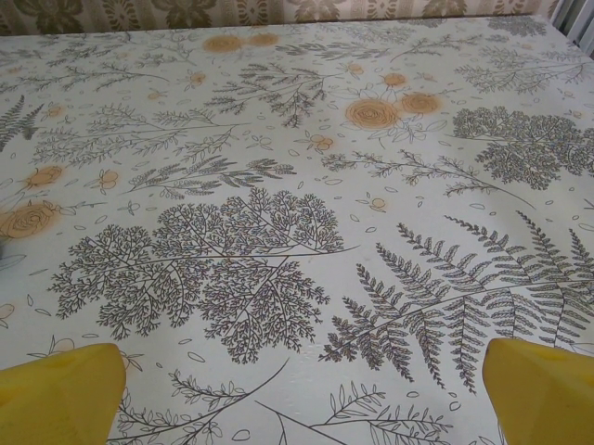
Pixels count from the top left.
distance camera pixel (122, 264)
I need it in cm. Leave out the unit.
19.5
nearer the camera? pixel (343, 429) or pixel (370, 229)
pixel (343, 429)
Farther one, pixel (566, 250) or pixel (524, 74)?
pixel (524, 74)
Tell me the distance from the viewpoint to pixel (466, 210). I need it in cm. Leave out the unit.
21.4
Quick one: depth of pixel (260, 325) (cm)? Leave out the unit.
17.1
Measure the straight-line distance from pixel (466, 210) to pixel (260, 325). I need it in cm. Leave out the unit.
13.7
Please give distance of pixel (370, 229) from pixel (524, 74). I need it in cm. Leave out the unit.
23.1
